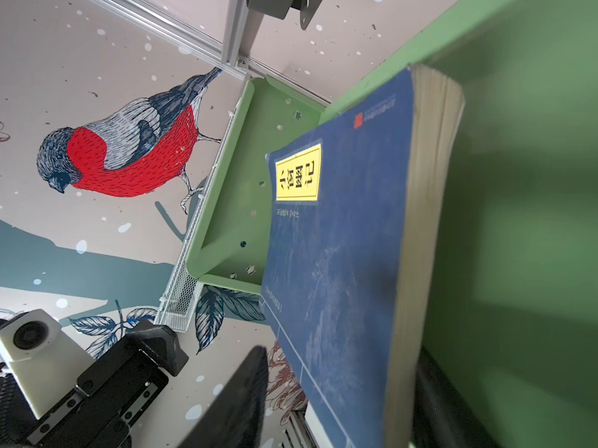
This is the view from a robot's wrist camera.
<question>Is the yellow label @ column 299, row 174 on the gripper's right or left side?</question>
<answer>left</answer>
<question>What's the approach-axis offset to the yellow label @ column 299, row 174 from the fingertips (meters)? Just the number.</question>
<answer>0.107</answer>
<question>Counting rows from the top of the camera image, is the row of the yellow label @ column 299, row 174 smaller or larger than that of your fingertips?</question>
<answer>smaller</answer>
